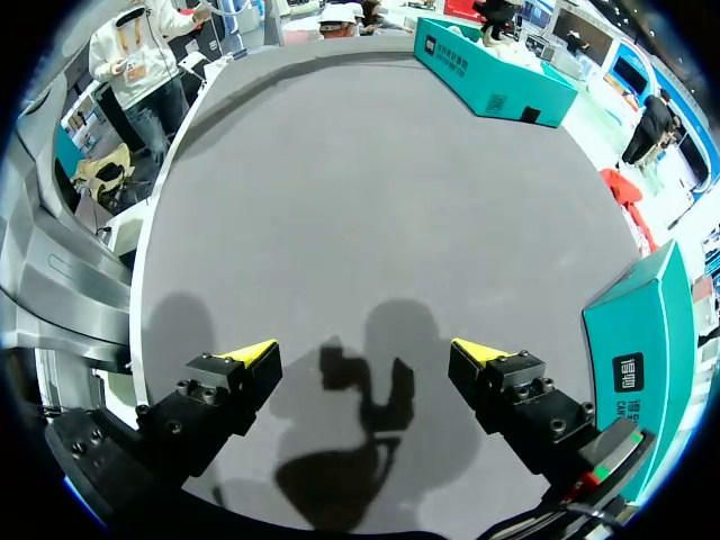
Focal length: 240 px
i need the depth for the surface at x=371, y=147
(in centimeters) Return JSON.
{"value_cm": 32.4}

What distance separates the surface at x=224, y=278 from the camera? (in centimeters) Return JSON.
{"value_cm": 24.6}

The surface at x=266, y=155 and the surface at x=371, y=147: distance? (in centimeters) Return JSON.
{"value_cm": 16.2}

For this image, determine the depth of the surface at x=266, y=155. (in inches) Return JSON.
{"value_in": 12.6}

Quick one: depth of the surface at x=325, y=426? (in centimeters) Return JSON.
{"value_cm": 18.8}

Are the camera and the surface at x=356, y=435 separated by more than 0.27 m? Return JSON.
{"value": false}

